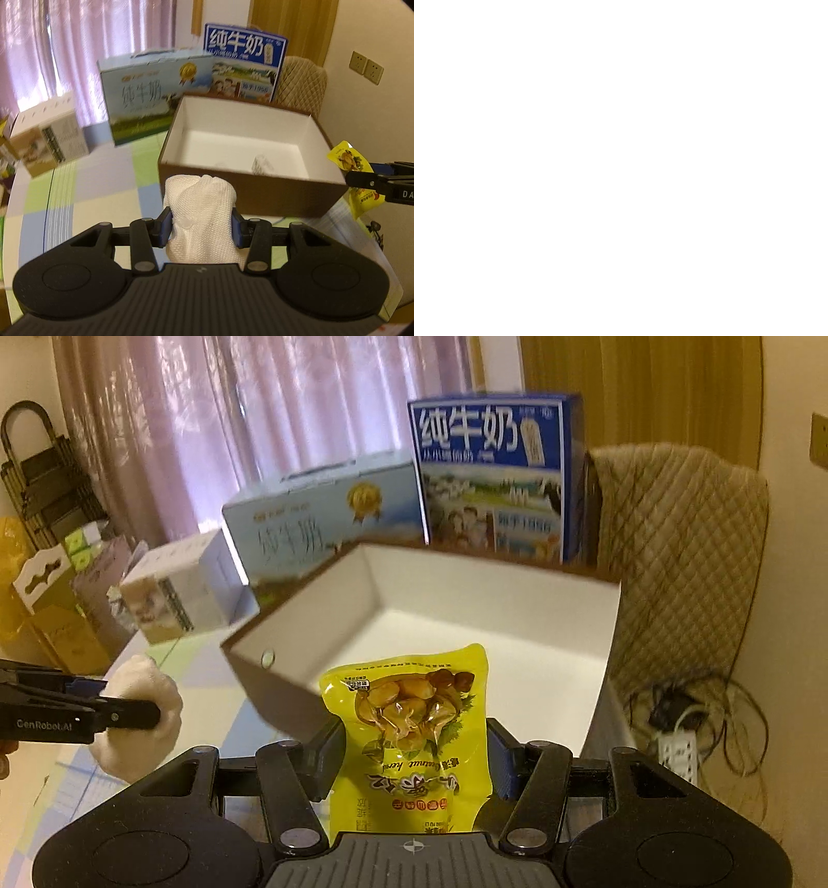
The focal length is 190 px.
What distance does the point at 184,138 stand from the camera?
50.2 centimetres

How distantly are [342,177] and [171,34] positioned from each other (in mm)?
1286

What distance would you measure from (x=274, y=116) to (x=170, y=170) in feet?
1.067

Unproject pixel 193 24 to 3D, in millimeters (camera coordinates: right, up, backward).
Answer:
(-41, 673, -748)

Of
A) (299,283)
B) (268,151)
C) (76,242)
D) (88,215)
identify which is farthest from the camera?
(268,151)

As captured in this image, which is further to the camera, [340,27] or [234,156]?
[340,27]

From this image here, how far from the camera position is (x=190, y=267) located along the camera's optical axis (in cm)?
6.0

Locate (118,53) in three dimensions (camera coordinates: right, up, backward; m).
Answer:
(-0.571, 0.759, -1.067)

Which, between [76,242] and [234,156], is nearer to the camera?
[76,242]

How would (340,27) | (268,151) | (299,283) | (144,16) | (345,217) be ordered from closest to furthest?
(299,283), (345,217), (268,151), (340,27), (144,16)

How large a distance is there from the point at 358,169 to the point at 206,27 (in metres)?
0.474

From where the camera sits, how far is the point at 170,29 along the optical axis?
1.052m

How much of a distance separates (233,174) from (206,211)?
15.1 centimetres

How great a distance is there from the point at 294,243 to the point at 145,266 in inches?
2.50

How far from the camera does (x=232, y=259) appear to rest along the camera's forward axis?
0.111 metres

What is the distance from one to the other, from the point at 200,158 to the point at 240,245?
36.0 cm

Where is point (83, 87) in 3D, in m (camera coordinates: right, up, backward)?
(-0.833, 0.549, -1.092)

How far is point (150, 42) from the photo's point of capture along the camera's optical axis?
3.519ft

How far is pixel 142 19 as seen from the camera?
3.110 feet

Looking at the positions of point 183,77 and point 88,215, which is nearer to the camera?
point 88,215

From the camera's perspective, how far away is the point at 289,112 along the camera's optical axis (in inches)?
17.62

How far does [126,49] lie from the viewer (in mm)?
1056

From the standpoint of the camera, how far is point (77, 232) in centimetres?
29.2
